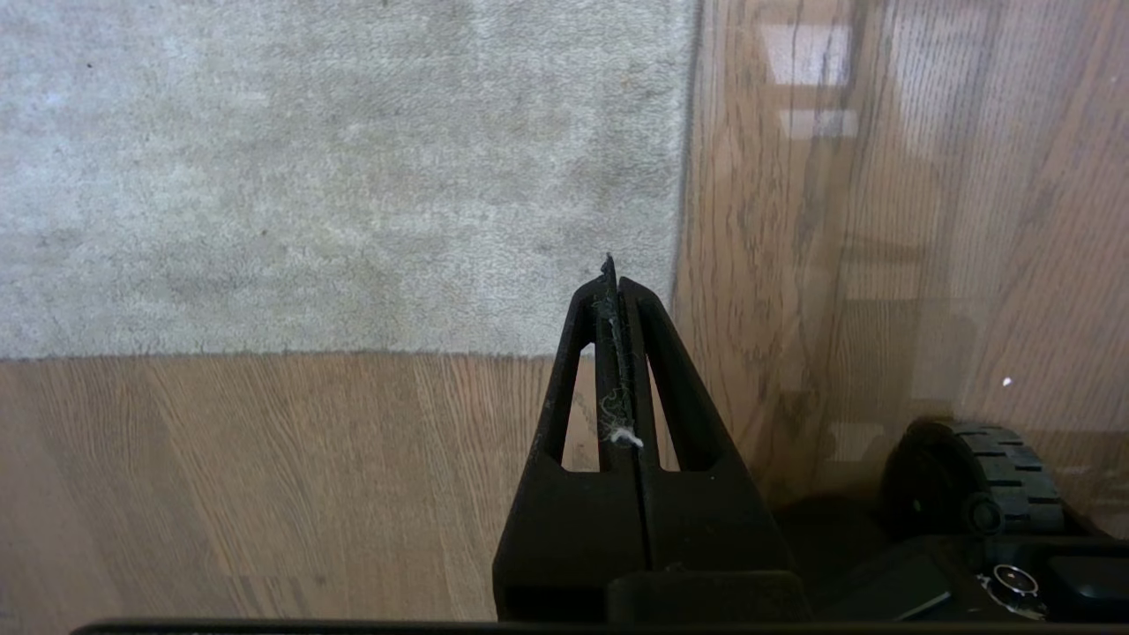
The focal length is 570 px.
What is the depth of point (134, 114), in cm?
43.0
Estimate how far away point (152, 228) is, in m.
0.469
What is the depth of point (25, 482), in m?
0.620
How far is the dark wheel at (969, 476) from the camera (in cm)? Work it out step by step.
True span: about 13.3 cm
Endpoints: (883, 478), (1049, 476)
Span in the image = sqrt((1049 - 883)^2 + (478 - 476)^2) = 166 px
Distance = focal length * true span / span in the image = 570 * 13.3 / 166 = 45.7 cm
